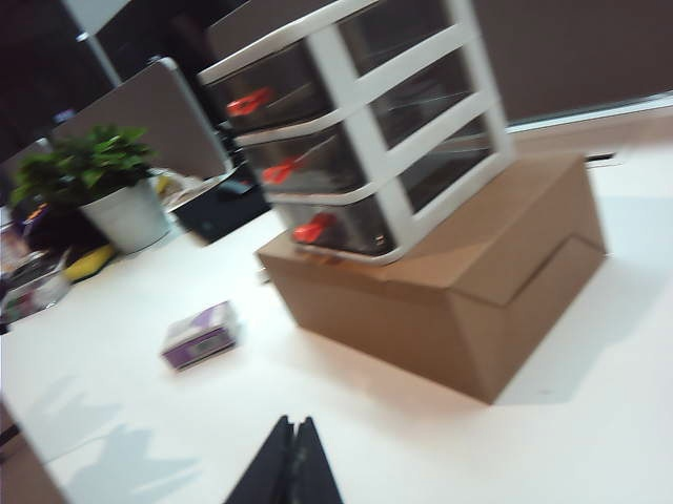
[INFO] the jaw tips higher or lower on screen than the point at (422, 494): Higher.
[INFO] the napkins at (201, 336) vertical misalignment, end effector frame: Down 25.1 cm.
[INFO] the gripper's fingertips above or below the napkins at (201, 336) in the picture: Below.
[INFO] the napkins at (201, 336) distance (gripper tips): 42.3 cm.
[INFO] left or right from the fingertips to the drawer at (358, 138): Right.
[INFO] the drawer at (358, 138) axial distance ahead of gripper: 22.7 cm.
